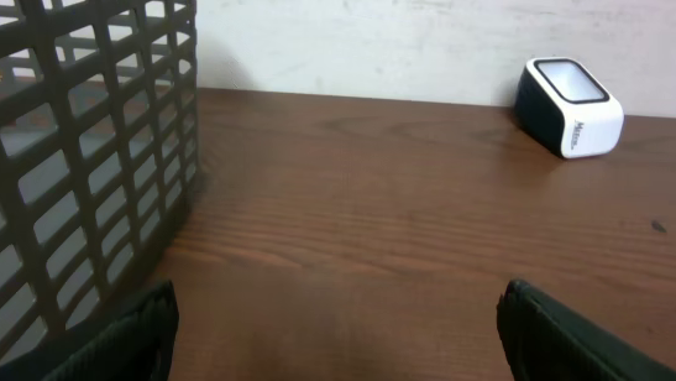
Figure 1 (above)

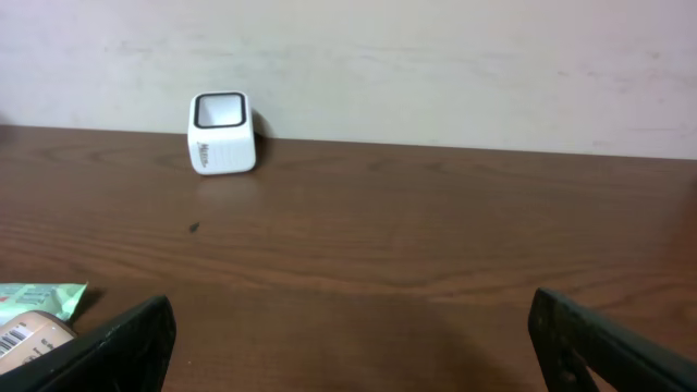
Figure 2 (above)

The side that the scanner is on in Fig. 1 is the right.
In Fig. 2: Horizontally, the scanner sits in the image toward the left.
